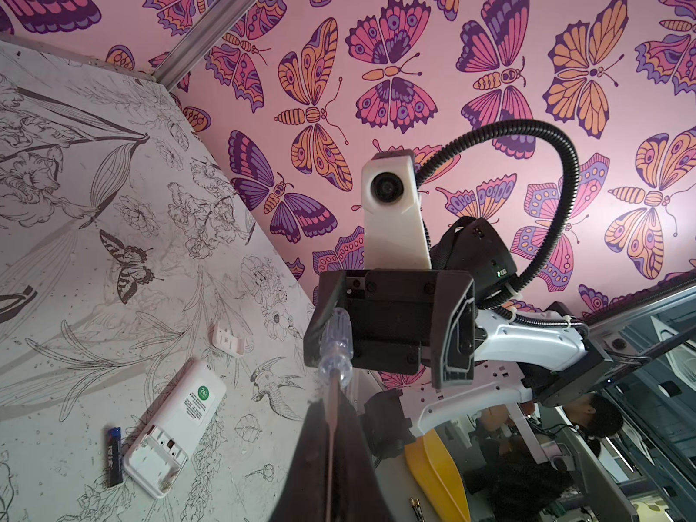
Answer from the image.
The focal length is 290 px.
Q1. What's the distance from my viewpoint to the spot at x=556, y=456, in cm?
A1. 77.7 cm

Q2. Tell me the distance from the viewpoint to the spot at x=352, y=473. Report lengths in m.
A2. 0.066 m

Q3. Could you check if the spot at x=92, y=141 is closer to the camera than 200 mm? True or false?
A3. False

